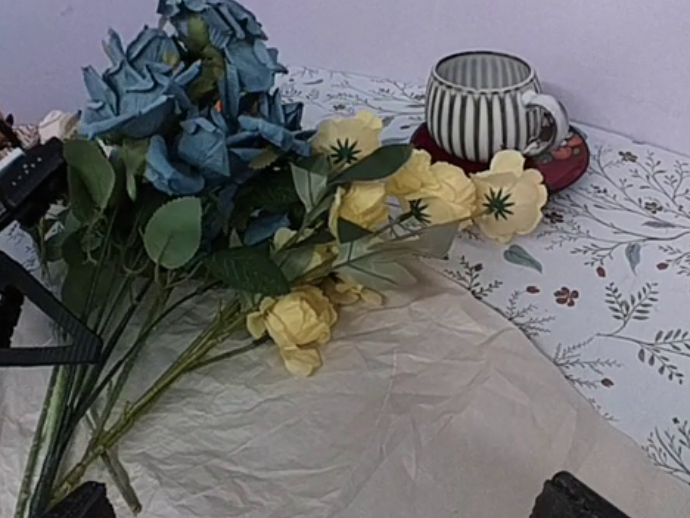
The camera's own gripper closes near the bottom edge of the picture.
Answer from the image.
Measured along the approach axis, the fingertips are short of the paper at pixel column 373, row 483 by 10.1 cm.
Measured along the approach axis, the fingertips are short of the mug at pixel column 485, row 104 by 30.6 cm.
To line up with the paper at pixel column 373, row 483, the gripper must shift right.
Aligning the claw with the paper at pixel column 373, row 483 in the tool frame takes 2.6 cm to the right and 11.5 cm down.
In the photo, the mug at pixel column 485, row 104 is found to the right of the gripper.
